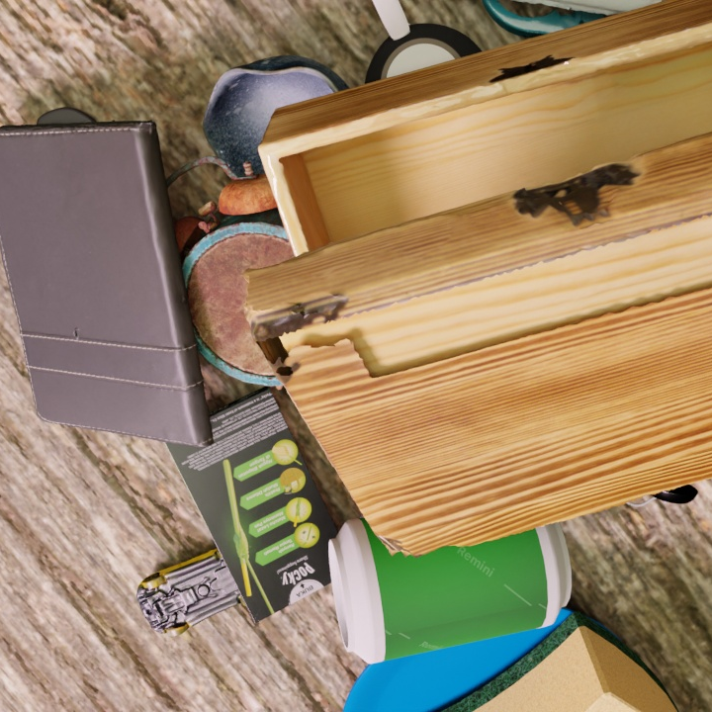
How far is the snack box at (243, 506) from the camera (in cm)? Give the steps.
Opposite edges: (216, 412), (305, 597)
Physical size ≈ 14.8 cm
Apparent size = √((305 - 216)² + (597 - 412)²) = 205 px
Focal length ≈ 910 px
Distance from the camera = focal length · physical size / apparent size = 910 · 14.8 / 205 = 65.7 cm
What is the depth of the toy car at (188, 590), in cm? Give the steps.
Opposite edges: (143, 615), (229, 570)
Physical size ≈ 7.2 cm
Apparent size = √((229 - 143)² + (615 - 570)²) = 97 px
Distance from the camera = focal length · physical size / apparent size = 910 · 7.2 / 97 = 67.5 cm
